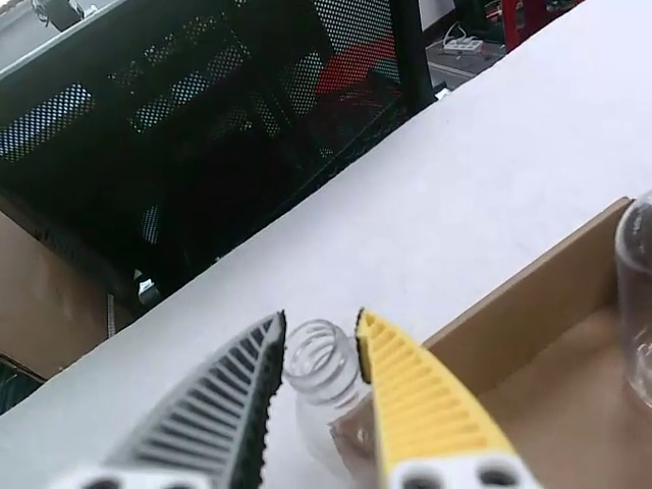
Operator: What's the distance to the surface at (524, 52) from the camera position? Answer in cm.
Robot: 45.5 centimeters
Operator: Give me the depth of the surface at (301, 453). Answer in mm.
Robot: 254 millimeters
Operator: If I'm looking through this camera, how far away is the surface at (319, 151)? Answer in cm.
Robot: 61.1 centimeters
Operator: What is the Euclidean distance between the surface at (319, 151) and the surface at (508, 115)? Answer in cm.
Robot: 27.4 centimeters
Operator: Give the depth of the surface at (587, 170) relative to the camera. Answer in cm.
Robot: 30.7 centimeters
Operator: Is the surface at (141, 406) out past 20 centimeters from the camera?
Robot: yes
